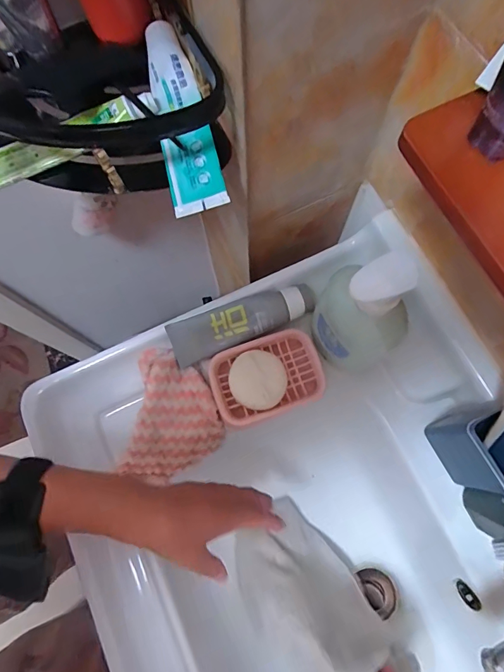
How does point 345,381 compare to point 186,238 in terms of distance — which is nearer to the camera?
point 345,381

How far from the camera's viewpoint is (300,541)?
528 millimetres

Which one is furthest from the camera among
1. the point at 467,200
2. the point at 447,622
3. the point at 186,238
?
the point at 186,238

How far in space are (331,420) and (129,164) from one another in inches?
15.56

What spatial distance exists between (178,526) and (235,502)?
65 millimetres

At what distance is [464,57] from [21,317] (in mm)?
773

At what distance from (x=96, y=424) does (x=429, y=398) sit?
0.382 meters

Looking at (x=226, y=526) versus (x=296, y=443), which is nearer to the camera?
(x=226, y=526)

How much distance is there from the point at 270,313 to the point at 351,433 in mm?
208

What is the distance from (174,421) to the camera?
0.473 m

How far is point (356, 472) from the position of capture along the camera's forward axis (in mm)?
571

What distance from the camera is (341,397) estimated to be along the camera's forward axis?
1.783 ft

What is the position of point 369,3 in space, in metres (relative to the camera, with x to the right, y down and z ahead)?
(0.083, -0.233, 0.278)

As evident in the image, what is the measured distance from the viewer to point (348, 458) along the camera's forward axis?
569mm

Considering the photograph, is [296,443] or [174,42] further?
[296,443]

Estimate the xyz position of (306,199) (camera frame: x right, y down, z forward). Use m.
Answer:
(0.064, -0.161, 0.481)

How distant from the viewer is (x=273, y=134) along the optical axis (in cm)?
36.2

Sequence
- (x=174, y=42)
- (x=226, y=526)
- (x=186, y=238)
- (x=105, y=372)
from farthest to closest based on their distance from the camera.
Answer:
(x=186, y=238), (x=105, y=372), (x=226, y=526), (x=174, y=42)

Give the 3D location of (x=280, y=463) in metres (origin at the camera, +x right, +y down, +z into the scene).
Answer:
(0.038, 0.171, 0.571)

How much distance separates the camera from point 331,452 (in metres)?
0.569

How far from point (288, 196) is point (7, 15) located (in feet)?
0.972

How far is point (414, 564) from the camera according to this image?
554 mm

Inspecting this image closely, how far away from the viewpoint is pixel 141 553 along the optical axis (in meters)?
0.554
